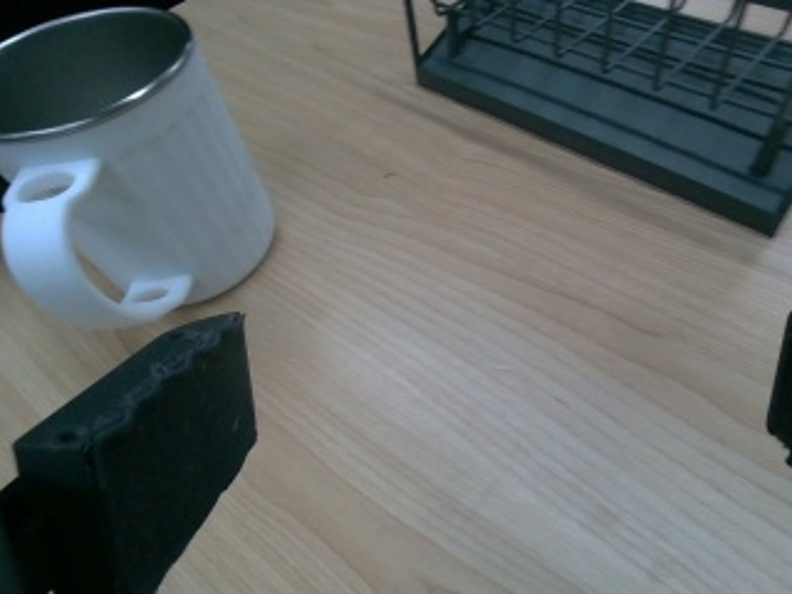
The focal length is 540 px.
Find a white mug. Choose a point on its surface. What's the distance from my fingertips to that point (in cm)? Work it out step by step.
Where the fingertips would meet: at (506, 328), depth ≈ 11.2 cm
White mug: at (115, 159), depth ≈ 18.2 cm
Forward = object depth - fingertip depth = 18.2 - 11.2 = 7.0 cm
Right of the fingertips ≈ -12.8 cm
Down from the fingertips ≈ -5.3 cm
Total distance = √(forward² + right² + down²) = √(7.0² + (-12.8)² + (-5.3)²) = 15.5 cm
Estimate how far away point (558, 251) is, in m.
0.254
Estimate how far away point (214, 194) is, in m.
0.217
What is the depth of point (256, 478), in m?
0.200
